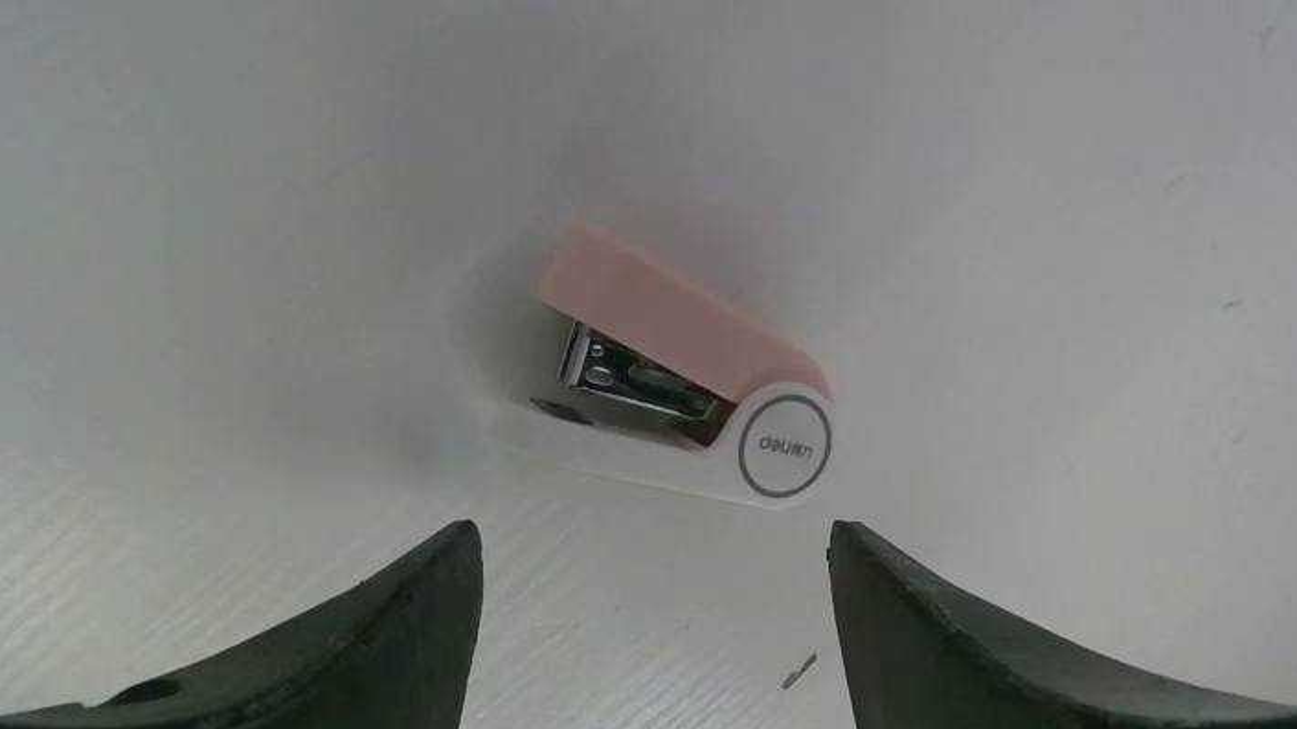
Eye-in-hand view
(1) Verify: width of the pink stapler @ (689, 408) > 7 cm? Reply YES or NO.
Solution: NO
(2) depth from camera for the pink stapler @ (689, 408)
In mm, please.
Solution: 155 mm
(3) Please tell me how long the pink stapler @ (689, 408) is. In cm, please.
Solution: 5.6 cm
